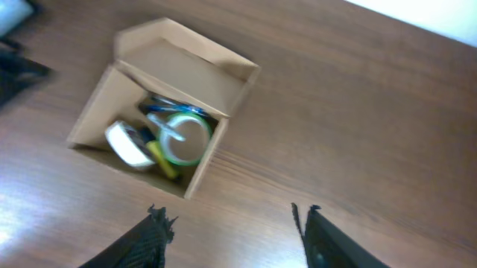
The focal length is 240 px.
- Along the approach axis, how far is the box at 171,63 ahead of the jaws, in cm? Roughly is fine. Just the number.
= 36
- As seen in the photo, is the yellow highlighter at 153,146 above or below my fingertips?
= above
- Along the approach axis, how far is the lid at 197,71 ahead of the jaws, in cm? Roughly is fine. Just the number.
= 37
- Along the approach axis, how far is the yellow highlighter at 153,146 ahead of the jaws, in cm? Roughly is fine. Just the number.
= 31
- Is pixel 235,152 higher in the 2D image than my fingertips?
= yes
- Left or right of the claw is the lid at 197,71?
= left
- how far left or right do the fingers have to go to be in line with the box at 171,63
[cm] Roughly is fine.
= 11 to the left
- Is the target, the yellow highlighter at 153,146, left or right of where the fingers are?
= left
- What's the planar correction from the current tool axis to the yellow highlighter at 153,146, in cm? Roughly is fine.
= 15 to the left, then 13 down
